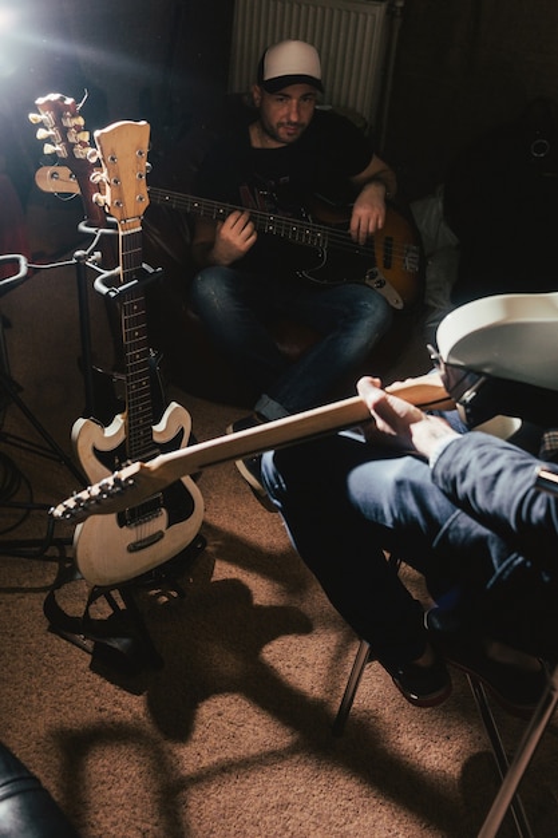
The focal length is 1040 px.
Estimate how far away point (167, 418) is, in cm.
225.3
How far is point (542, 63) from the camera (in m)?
3.512
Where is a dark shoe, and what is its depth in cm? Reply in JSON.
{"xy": [486, 668], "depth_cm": 193.7}
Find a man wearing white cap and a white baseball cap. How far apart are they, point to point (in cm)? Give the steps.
Man wearing white cap: pixel (262, 257), depth: about 290.8 cm
White baseball cap: pixel (289, 66), depth: about 285.8 cm
Difference across the image: about 52.2 cm
Depth difference = 290.8 - 285.8 = 5.0 cm
Straight-line distance = sqrt(difference across the image^2 + depth difference^2) = sqrt(52.2^2 + 5.0^2) = 52.4 cm
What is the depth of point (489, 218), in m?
3.178
